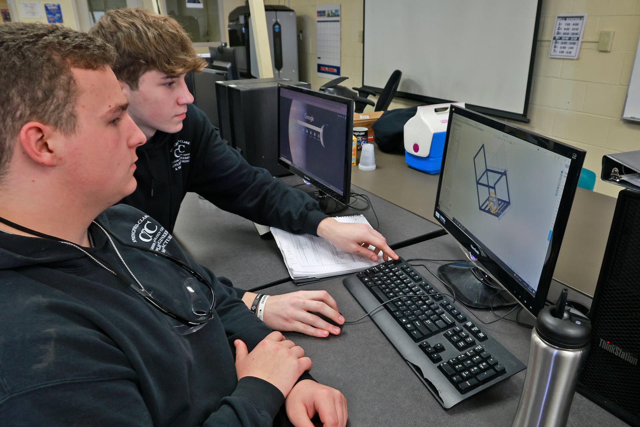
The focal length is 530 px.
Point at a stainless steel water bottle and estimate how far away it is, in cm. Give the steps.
Position in the image: (553, 365)
Edge pixels: (538, 425), (566, 290)
Span in the image = sqrt((566 - 538)**2 + (425 - 290)**2) = 138 px
Real span ~ 17.9 cm
Distance from the camera = focal length * real span / span in the image = 530 * 17.9 / 138 = 68.7 cm
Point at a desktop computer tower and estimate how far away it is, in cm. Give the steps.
Position in the image: (257, 123)
Edge pixels: (253, 84), (262, 166)
Span in the image = sqrt((262 - 253)**2 + (166 - 84)**2) = 82 px
Real span ~ 27.3 cm
Distance from the camera = focal length * real span / span in the image = 530 * 27.3 / 82 = 176.5 cm
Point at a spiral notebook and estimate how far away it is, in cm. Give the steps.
Position in the image: (319, 254)
Edge pixels: (281, 252), (381, 257)
Span in the image = sqrt((381 - 281)**2 + (257 - 252)**2) = 100 px
Real span ~ 23.6 cm
Distance from the camera = focal length * real span / span in the image = 530 * 23.6 / 100 = 125.1 cm
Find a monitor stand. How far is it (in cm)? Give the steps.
Position in the image: (474, 287)
Edge pixels: (438, 267), (513, 305)
Span in the image = sqrt((513 - 438)**2 + (305 - 267)**2) = 84 px
Real span ~ 17.6 cm
Distance from the camera = focal length * real span / span in the image = 530 * 17.6 / 84 = 111.0 cm
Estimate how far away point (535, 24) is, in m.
2.438
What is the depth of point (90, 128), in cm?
74.2
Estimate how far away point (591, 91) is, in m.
2.289
